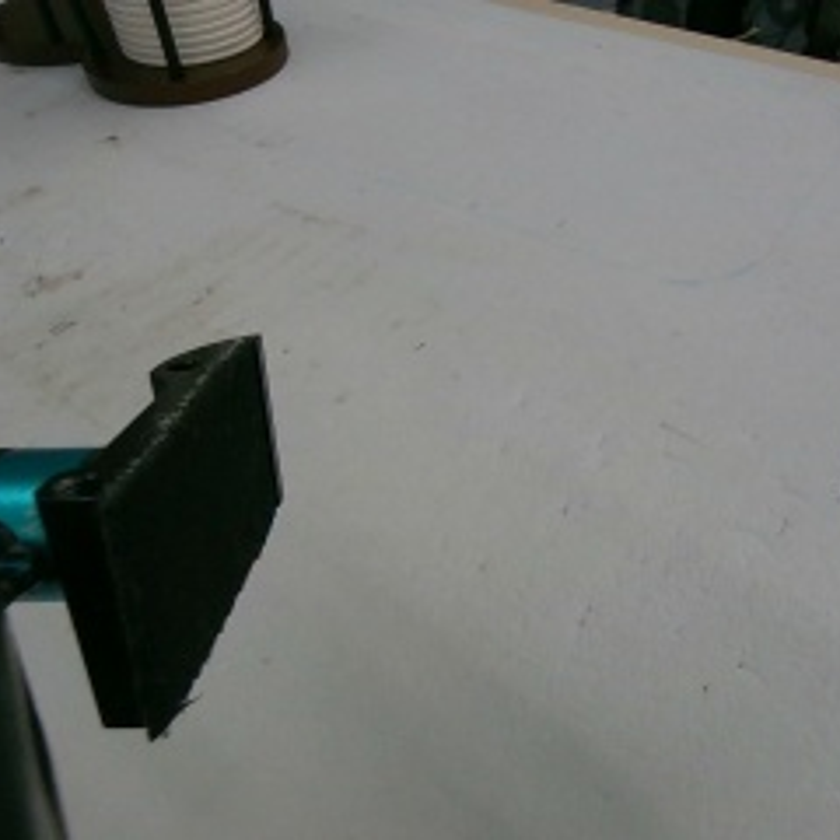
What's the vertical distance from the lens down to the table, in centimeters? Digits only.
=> 16.6
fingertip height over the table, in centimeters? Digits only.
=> 8.0
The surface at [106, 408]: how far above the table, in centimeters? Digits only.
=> 0.0
